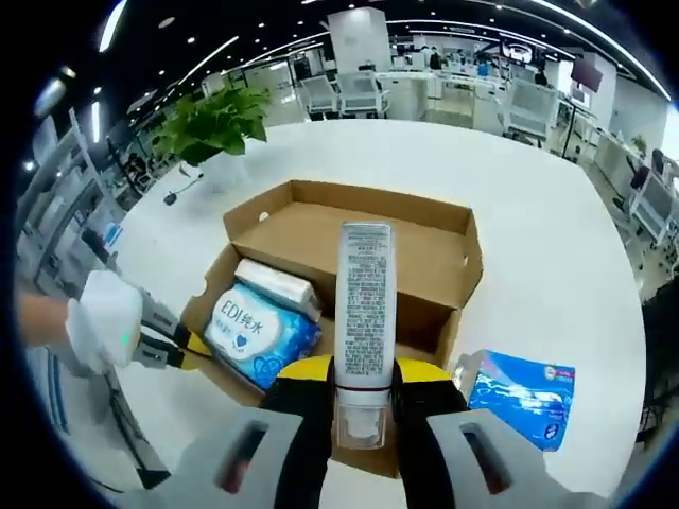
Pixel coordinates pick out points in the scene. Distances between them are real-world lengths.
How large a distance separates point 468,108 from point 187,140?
4212mm

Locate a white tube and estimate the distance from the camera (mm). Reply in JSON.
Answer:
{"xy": [364, 303], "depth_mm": 99}

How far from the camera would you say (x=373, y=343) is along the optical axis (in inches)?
3.78

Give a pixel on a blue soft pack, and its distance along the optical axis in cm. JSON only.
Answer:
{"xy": [524, 390], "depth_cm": 13.4}

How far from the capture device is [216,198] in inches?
22.47

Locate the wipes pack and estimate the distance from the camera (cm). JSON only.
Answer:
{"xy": [251, 332], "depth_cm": 21.7}

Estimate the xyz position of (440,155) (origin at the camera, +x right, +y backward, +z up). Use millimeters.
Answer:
(229, -528, 281)

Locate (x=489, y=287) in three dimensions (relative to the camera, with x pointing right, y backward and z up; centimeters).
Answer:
(19.1, -27.8, -4.1)

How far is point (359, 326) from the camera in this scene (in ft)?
0.32

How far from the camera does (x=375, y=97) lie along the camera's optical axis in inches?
84.36

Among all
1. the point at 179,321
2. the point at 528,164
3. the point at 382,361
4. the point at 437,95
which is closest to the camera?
the point at 382,361

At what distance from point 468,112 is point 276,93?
174.87 inches

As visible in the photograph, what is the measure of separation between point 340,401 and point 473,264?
16.2 cm

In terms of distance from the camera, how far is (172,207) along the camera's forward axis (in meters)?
0.64

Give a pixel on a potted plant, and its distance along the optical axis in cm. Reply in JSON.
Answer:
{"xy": [212, 121], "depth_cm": 40.2}

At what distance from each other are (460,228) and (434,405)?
267 mm

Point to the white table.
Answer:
[551,244]

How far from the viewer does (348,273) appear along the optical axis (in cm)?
10.1

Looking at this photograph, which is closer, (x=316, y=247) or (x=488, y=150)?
(x=316, y=247)

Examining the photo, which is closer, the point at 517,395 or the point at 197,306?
the point at 517,395

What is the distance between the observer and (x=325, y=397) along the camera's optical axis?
0.07 meters

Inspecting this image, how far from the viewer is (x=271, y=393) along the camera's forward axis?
6.8 centimetres
